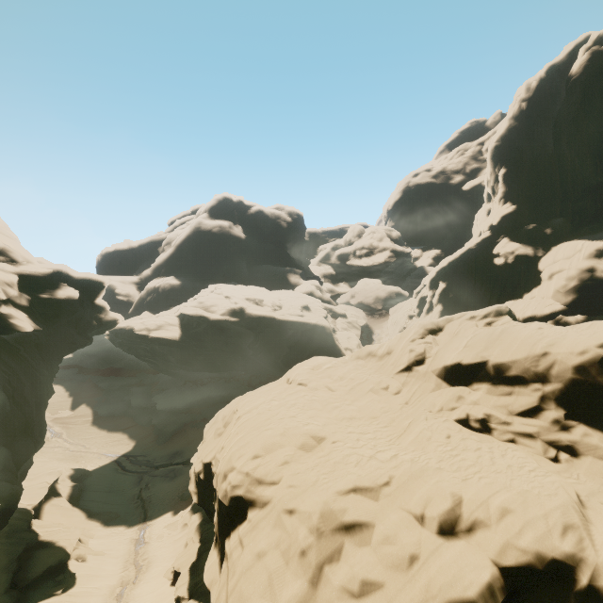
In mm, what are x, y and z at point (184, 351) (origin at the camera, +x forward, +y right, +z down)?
(44500, -17313, 7440)

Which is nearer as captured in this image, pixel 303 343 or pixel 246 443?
pixel 246 443

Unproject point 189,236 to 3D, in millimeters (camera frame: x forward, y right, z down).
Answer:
(78812, -29185, -16871)

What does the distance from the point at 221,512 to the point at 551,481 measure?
12.6 m

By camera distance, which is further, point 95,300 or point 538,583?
point 95,300

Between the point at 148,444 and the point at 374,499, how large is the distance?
42210 mm

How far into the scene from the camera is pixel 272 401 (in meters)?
18.0

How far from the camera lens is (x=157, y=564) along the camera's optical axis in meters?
21.4

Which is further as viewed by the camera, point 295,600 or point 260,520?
point 260,520

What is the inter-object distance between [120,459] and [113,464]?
3.55 feet

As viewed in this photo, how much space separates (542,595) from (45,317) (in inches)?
1291

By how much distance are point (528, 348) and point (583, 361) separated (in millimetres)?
2045

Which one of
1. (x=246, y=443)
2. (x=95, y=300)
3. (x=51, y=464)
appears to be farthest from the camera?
(x=51, y=464)

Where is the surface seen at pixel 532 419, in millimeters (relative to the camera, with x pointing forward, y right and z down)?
(13008, 9979, 5102)

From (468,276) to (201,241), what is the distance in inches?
2438

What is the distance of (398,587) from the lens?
8.70 metres

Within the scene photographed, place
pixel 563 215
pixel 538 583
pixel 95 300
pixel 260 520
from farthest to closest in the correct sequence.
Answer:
pixel 563 215 > pixel 95 300 > pixel 260 520 > pixel 538 583

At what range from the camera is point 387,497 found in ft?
36.0

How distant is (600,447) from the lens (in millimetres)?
11383

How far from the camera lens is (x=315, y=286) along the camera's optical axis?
2933 inches

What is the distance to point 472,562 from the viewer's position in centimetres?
880

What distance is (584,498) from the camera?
390 inches

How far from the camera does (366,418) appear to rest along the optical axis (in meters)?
16.0
